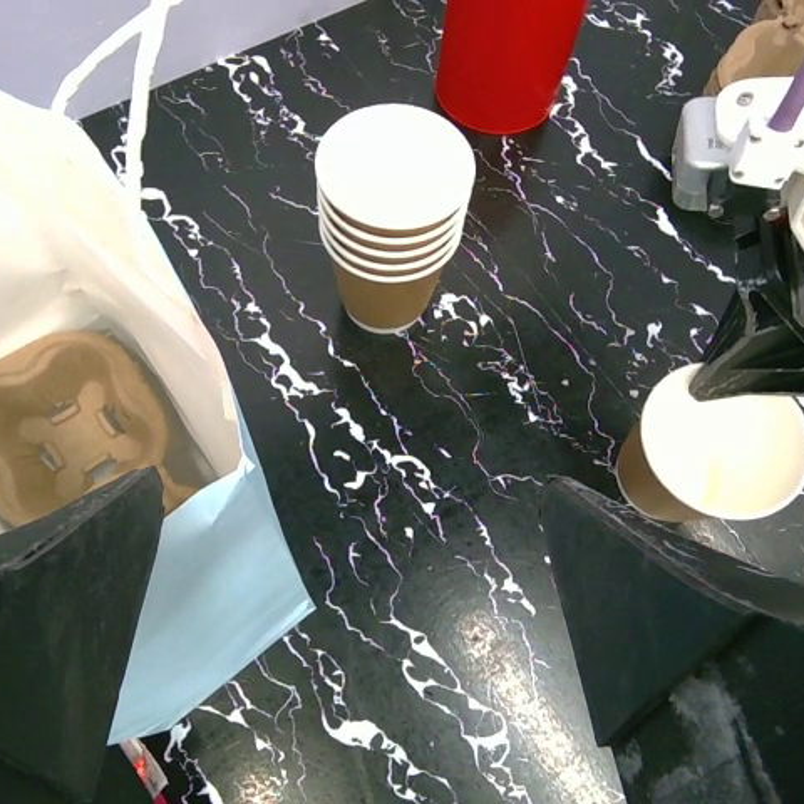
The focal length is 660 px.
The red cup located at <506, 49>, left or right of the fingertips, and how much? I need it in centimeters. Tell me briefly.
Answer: Should be 10.6cm to the right.
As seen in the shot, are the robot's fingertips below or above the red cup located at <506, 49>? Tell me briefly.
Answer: In the shot, the robot's fingertips are below the red cup located at <506, 49>.
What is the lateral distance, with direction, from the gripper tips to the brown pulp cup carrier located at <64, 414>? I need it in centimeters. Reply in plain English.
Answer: For the brown pulp cup carrier located at <64, 414>: 18.6cm to the left.
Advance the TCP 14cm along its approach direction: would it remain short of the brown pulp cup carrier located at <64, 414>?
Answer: yes
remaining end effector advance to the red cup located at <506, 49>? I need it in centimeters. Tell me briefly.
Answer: Close to 43.1cm.
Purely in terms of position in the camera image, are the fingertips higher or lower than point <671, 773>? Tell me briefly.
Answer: In the camera image, the fingertips appear higher than point <671, 773>.
